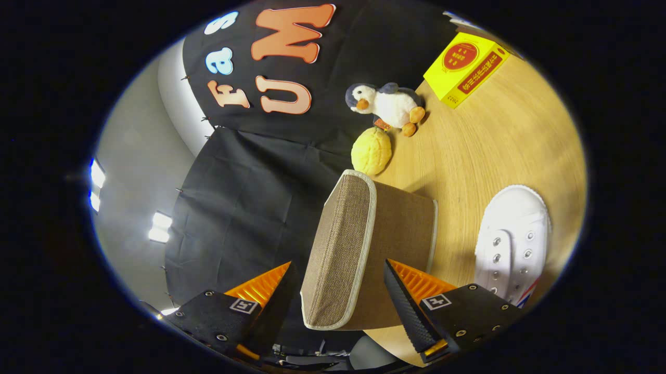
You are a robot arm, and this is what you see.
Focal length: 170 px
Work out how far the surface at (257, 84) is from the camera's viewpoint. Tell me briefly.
The distance from the camera to the surface at (257, 84) is 627 millimeters.

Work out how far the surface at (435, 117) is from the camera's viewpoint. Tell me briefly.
The distance from the camera to the surface at (435, 117) is 322 millimeters.

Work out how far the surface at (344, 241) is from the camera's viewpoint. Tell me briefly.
The distance from the camera to the surface at (344, 241) is 186 millimeters.

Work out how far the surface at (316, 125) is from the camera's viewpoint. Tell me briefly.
The distance from the camera to the surface at (316, 125) is 945 millimeters.

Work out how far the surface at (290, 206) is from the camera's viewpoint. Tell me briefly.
The distance from the camera to the surface at (290, 206) is 1024 millimeters.

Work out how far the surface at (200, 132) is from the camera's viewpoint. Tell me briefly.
The distance from the camera to the surface at (200, 132) is 1406 millimeters.

